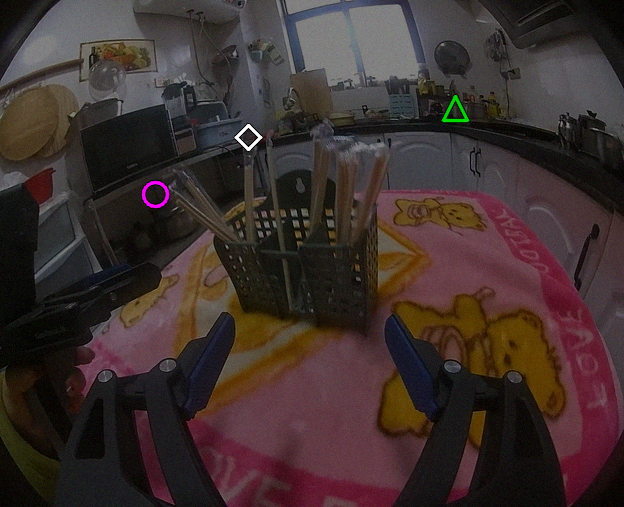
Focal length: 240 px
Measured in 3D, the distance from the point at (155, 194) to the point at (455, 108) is 184.7 cm.
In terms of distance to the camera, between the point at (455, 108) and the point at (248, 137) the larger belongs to the point at (248, 137).
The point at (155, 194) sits 116.2 cm from the camera.
